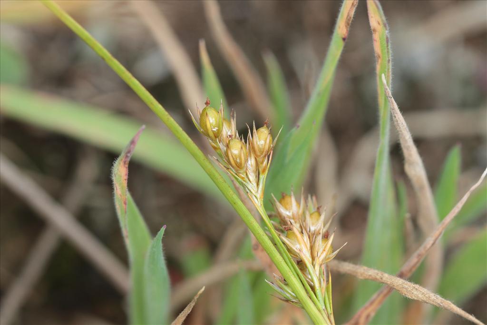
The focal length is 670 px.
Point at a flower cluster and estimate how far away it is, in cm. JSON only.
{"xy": [304, 242], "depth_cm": 6.5}
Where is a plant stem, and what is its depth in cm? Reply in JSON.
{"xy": [287, 255], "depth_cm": 6.4}
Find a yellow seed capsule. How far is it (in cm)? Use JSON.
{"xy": [237, 154], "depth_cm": 6.3}
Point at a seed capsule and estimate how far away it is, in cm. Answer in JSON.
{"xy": [210, 123], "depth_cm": 6.3}
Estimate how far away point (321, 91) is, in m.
0.084
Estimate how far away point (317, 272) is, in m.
0.064
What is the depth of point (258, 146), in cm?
6.4
